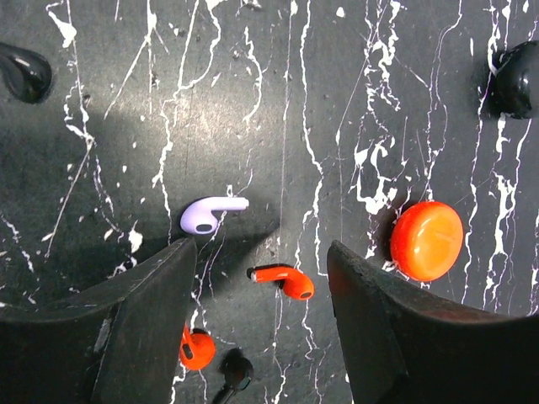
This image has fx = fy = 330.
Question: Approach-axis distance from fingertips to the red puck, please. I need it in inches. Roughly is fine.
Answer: About 1in.

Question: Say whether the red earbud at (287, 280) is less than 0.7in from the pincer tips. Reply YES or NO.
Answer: NO.

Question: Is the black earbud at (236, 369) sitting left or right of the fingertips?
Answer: Left.

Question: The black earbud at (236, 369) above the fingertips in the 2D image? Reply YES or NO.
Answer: NO.

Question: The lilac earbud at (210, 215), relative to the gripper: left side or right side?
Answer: Left.

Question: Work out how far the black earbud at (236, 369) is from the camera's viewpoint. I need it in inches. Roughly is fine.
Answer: About 6in.

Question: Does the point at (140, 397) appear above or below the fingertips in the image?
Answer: Below.

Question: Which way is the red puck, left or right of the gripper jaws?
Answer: Right.

